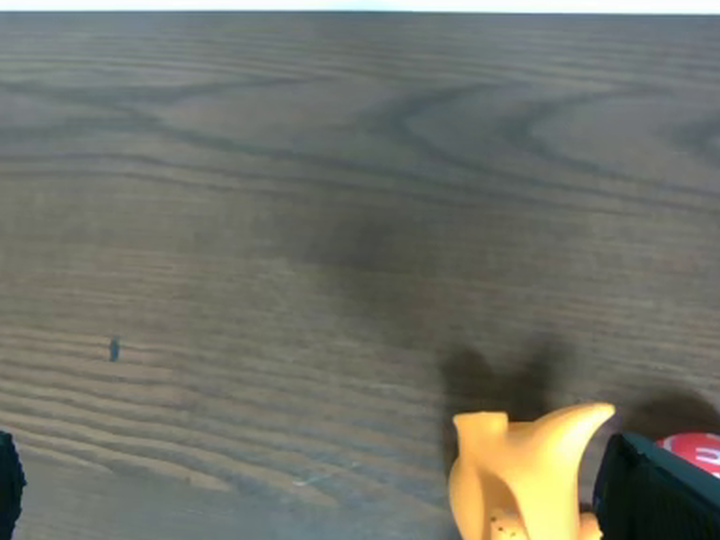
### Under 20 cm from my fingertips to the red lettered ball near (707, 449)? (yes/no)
no

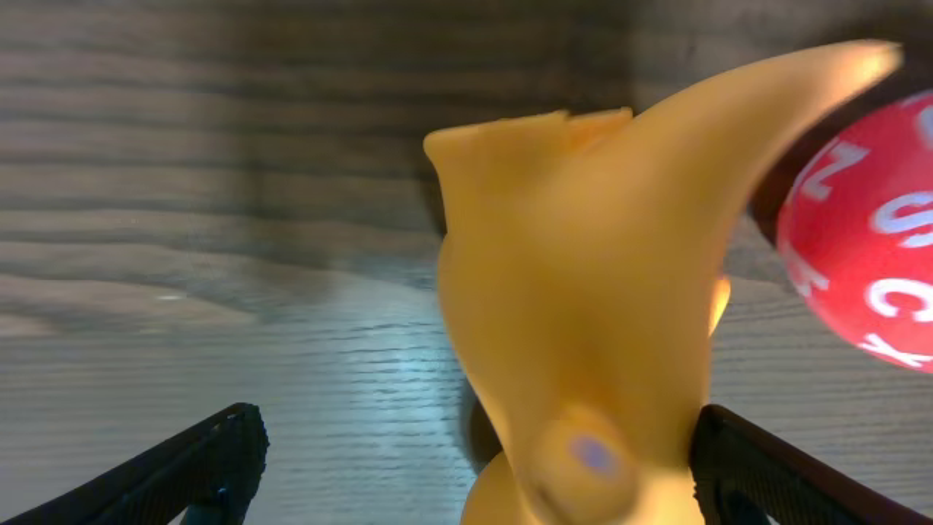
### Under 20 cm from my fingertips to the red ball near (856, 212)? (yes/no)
yes

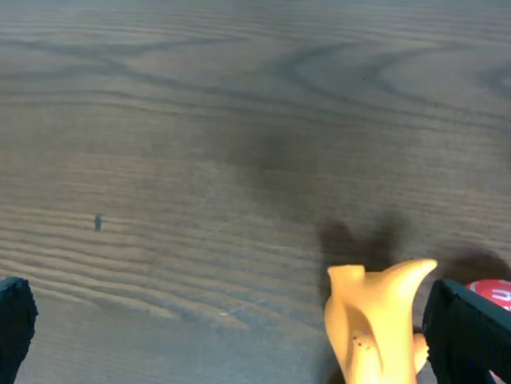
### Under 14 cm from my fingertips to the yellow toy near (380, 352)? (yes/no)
no

